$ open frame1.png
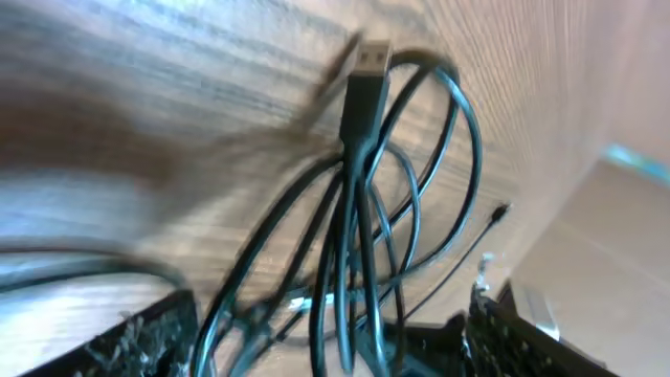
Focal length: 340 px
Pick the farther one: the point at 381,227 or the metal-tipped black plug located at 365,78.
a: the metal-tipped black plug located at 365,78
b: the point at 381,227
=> b: the point at 381,227
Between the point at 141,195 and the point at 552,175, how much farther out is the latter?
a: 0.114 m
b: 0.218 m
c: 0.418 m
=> c: 0.418 m
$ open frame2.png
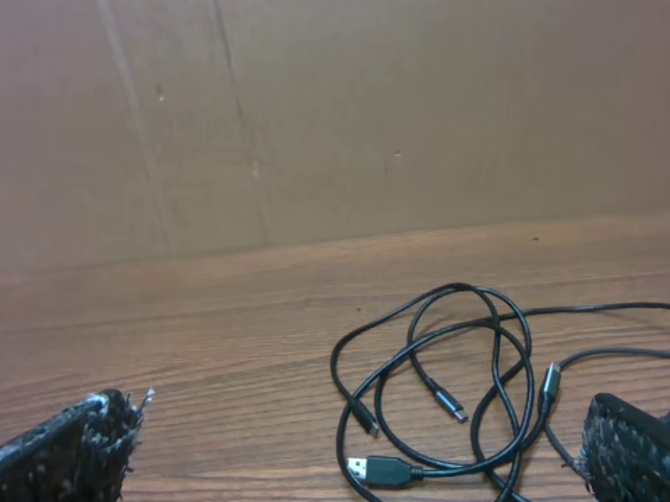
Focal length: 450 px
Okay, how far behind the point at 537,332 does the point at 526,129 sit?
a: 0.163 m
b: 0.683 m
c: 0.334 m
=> a: 0.163 m
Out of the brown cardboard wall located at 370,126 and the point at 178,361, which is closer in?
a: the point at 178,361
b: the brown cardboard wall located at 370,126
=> a: the point at 178,361
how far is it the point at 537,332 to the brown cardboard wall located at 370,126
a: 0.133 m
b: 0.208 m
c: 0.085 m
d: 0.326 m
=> d: 0.326 m
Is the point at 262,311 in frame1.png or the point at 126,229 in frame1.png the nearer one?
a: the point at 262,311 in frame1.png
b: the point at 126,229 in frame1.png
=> b: the point at 126,229 in frame1.png
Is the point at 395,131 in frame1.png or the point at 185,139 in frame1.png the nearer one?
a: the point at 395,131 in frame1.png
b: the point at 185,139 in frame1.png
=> b: the point at 185,139 in frame1.png
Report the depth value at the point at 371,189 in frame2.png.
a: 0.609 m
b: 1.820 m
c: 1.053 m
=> a: 0.609 m
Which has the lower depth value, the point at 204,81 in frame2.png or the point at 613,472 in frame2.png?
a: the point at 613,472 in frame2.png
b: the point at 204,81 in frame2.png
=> a: the point at 613,472 in frame2.png
